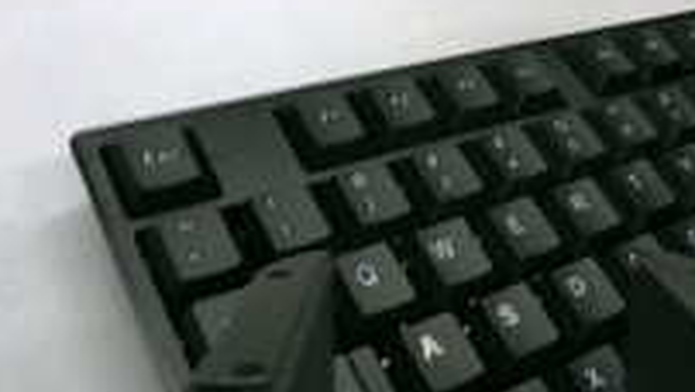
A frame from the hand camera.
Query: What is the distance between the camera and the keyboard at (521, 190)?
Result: The keyboard at (521, 190) sits 172 millimeters from the camera.
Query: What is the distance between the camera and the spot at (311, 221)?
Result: The spot at (311, 221) sits 153 millimeters from the camera.
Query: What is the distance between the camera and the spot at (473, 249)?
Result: The spot at (473, 249) sits 156 millimeters from the camera.
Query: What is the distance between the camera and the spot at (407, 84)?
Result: The spot at (407, 84) sits 182 millimeters from the camera.
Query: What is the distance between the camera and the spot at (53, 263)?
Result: The spot at (53, 263) sits 162 millimeters from the camera.
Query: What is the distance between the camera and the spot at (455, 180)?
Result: The spot at (455, 180) sits 166 millimeters from the camera.
